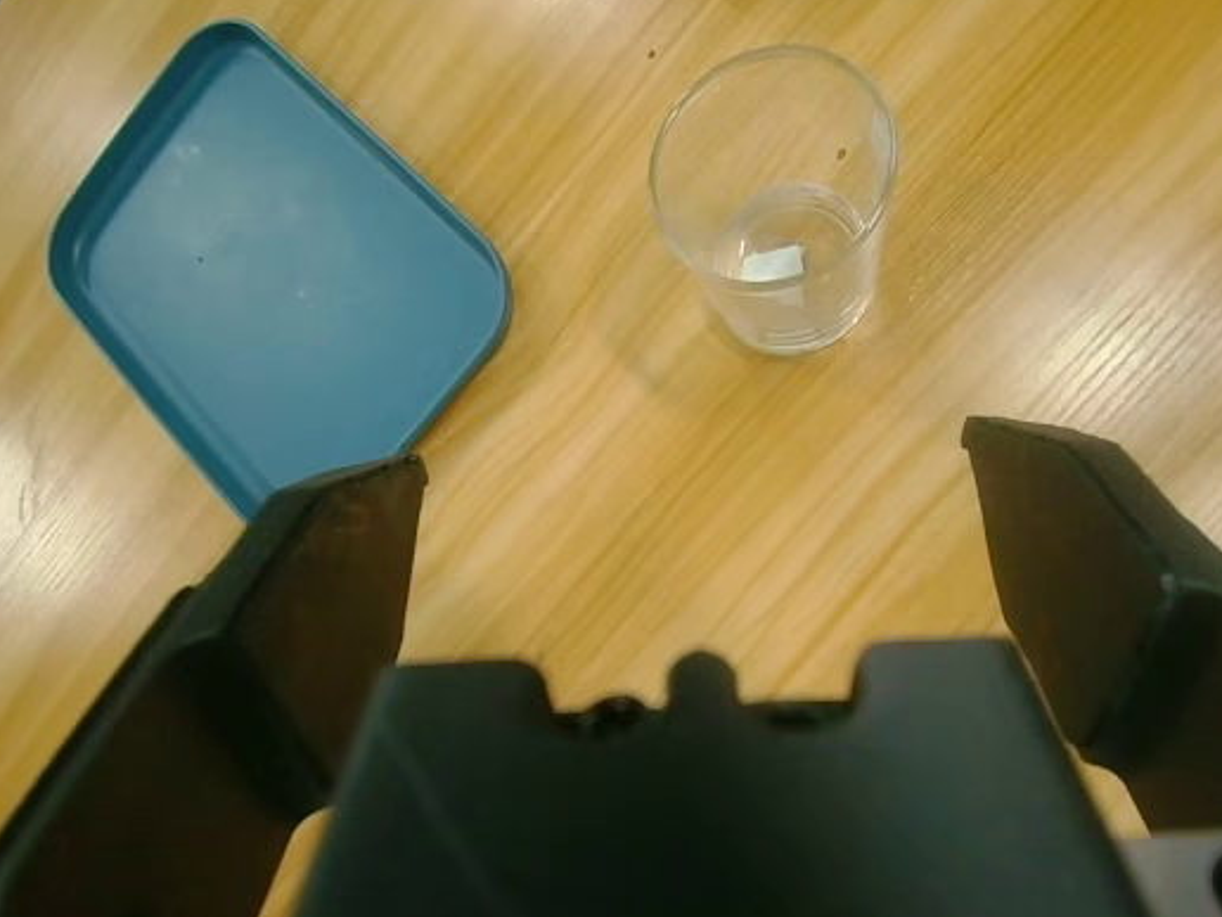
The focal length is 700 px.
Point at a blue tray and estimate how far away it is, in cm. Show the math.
Pixel: (290, 295)
Edges: (148, 404), (387, 150)
Size in the image = sqrt((387 - 148)^2 + (404 - 150)^2) = 349 px
True size ≈ 17.3 cm
Depth = focal length * true size / size in the image = 700 * 17.3 / 349 = 34.7 cm
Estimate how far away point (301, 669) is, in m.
0.08
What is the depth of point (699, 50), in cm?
29.8
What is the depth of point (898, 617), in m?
0.27
